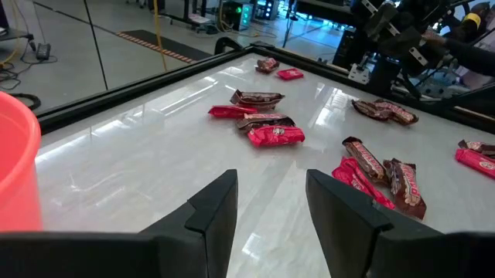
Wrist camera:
> If this photo were mirrored by mistake, on which side of the red candy bar at pixel (274,135) would the brown candy bar at pixel (401,171) appear, right or left?
Left
> If you packed items into a bag while scanning the picture left to right, would the brown candy bar at pixel (401,171) go in after the red candy bar at pixel (274,135)?
Yes
